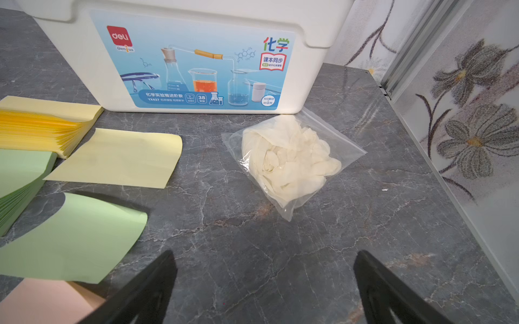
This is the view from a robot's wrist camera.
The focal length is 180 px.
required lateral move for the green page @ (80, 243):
Left.
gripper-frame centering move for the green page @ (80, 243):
Left: 15.5 cm; down: 4.1 cm.
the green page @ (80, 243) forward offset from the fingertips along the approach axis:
4.3 cm.
